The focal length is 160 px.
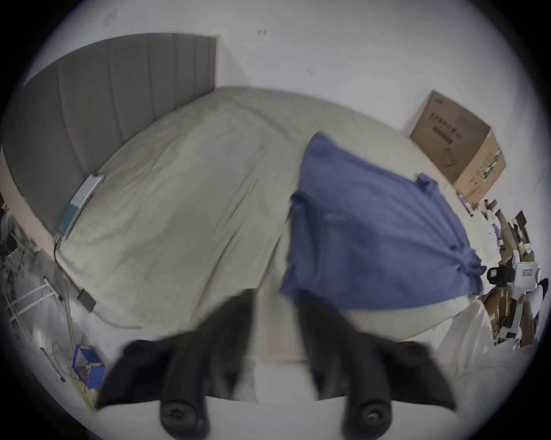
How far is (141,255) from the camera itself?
15.7 centimetres

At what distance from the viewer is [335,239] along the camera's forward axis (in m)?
0.202

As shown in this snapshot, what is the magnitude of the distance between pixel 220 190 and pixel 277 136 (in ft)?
0.745

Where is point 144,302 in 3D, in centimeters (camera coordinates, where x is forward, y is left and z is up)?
(12.7, 14.6, -9.1)

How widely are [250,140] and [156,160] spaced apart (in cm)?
21.2

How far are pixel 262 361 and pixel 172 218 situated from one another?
20.4 centimetres

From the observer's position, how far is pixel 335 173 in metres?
0.312

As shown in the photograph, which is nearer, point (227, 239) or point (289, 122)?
point (227, 239)

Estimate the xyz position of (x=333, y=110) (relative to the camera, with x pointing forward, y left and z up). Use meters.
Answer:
(0.683, -0.297, 0.572)

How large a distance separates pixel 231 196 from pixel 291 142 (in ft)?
0.736

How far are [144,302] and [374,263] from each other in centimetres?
28.1

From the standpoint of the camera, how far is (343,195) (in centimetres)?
25.8

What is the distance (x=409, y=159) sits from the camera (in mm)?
518

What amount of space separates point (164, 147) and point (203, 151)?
0.110 m

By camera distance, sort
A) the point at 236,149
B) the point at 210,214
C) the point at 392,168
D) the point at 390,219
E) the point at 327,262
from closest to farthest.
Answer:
the point at 327,262, the point at 210,214, the point at 390,219, the point at 236,149, the point at 392,168

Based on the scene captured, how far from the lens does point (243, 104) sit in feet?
1.685

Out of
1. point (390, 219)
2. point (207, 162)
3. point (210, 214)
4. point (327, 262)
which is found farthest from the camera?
point (207, 162)

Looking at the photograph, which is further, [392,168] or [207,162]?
[392,168]

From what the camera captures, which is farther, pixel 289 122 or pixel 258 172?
pixel 289 122

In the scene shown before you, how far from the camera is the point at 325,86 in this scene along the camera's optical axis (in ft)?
2.539

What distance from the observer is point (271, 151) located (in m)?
0.322

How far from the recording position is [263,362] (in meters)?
0.118

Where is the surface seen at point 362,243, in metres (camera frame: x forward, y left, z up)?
(0.199, -0.116, -0.031)
